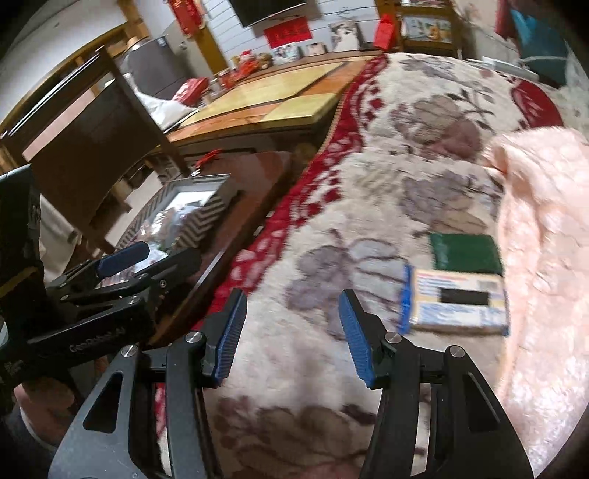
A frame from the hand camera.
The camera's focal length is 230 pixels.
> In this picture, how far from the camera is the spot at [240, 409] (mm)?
Around 173 mm.
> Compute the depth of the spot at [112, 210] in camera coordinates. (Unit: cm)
I'd say 193.5 cm.
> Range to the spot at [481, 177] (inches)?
Its depth is about 10.0 in.
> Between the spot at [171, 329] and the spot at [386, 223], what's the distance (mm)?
About 303 mm, straight-line.
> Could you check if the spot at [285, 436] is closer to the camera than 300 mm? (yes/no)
Yes
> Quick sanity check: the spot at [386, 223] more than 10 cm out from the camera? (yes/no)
Yes
